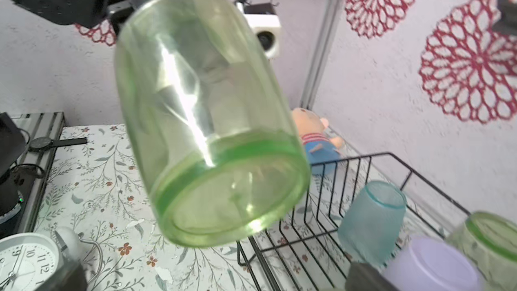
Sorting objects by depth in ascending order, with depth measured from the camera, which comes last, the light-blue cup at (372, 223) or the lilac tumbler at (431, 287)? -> The light-blue cup.
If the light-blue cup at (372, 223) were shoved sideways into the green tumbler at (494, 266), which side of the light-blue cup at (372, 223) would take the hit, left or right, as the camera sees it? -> Right.
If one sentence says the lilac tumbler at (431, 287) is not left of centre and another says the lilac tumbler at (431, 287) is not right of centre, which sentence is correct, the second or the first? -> The first.
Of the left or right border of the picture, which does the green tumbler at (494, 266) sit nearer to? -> Right.
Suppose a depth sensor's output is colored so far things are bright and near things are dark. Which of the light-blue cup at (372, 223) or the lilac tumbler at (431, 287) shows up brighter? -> The light-blue cup.
